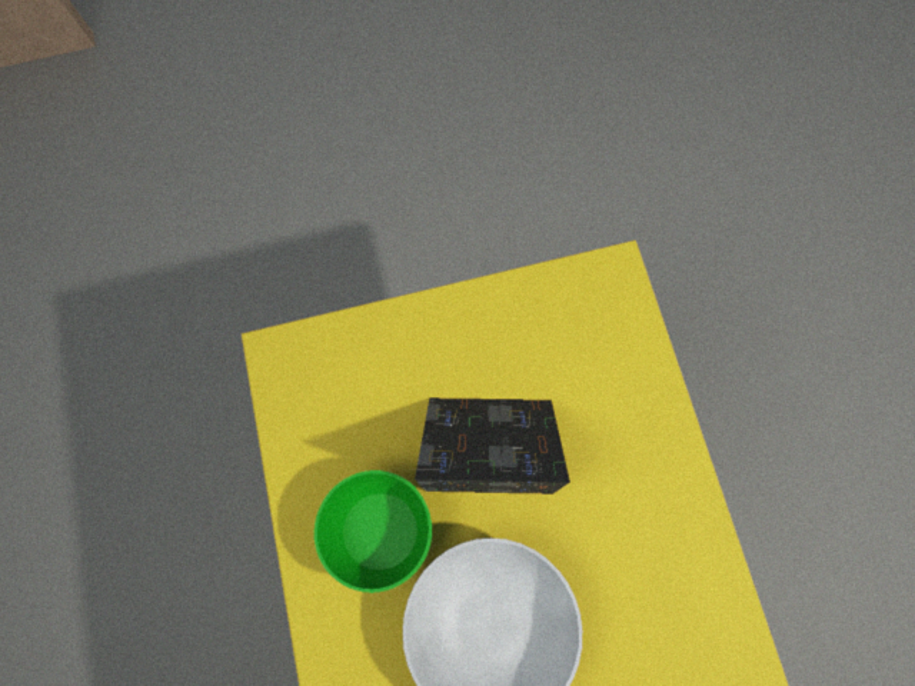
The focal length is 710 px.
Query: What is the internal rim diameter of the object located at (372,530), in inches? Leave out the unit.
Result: 4.6
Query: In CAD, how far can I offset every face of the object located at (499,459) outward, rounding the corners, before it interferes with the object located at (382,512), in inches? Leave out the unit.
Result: 0.2
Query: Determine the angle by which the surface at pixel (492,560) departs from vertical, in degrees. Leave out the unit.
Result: 42
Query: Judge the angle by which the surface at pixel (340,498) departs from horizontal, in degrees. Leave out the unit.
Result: 74
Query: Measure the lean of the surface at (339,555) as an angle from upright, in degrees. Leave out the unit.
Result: 21
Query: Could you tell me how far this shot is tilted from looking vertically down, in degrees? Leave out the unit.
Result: 16
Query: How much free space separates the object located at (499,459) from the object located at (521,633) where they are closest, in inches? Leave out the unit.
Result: 2.0
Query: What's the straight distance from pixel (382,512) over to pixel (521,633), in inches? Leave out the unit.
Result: 7.9
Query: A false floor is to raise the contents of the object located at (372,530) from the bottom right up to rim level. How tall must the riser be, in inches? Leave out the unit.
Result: 2.2
